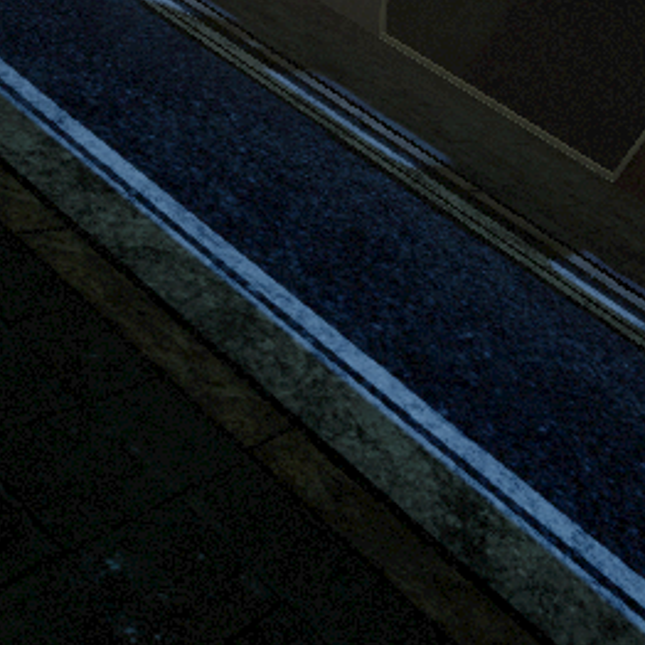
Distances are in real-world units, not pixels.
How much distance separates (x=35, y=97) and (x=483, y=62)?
882 centimetres

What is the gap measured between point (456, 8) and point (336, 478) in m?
10.6

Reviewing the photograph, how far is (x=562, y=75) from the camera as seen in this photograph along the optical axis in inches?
443

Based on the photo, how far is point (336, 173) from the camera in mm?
5604

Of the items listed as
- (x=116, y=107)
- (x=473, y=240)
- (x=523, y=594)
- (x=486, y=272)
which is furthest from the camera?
(x=473, y=240)

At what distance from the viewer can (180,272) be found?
10.9 feet

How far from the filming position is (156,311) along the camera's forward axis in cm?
293

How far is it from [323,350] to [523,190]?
5086mm

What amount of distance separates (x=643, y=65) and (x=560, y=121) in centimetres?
118

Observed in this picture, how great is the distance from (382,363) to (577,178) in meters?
7.31

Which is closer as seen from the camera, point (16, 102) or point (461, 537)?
point (461, 537)

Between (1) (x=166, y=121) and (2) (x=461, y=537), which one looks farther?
(1) (x=166, y=121)

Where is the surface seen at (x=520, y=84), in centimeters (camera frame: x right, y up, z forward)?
(271, 328, 1154)

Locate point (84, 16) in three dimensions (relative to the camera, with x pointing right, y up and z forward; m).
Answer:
(-1.80, 2.28, 5.94)

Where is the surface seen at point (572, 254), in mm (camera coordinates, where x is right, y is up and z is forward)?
(2035, 538, 6773)

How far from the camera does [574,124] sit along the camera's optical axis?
444 inches

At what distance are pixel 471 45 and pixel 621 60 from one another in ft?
6.75

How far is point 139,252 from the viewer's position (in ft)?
10.9

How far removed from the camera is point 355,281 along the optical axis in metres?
4.15

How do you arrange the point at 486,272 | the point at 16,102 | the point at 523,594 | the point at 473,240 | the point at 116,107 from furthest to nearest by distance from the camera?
the point at 473,240 → the point at 486,272 → the point at 116,107 → the point at 16,102 → the point at 523,594

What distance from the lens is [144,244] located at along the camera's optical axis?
338 centimetres

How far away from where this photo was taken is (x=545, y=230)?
6.93m
